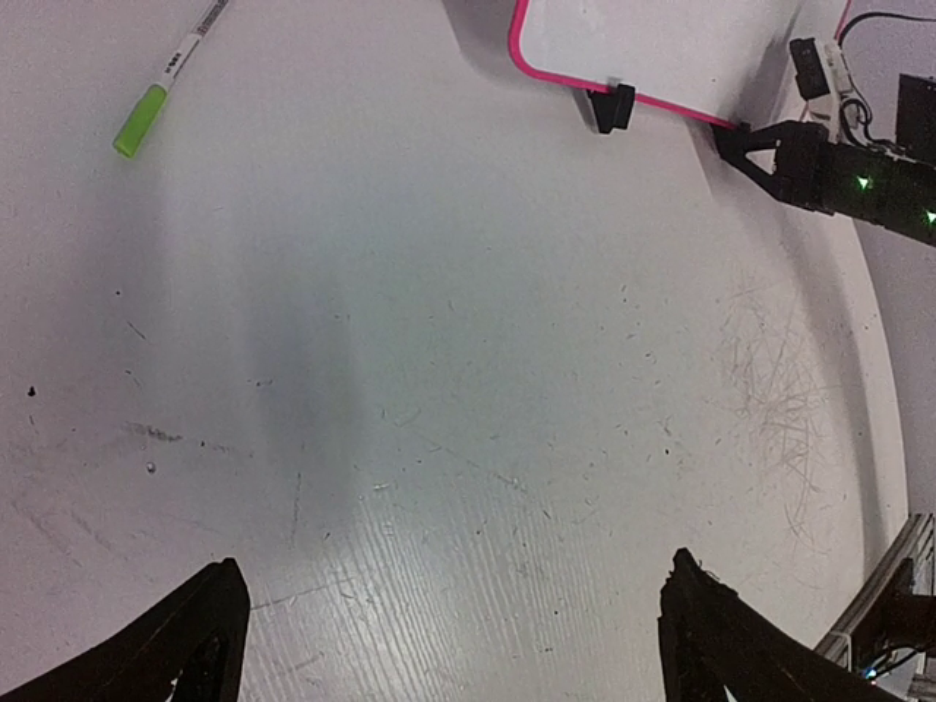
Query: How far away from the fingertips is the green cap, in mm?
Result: approx. 256 millimeters
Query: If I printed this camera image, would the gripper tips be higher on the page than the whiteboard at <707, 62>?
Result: no
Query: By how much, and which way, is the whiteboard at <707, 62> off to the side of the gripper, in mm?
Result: 190 millimeters to the right
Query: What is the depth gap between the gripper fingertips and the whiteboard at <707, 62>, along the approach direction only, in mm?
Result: approx. 305 millimeters
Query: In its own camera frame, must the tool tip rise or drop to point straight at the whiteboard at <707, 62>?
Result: up
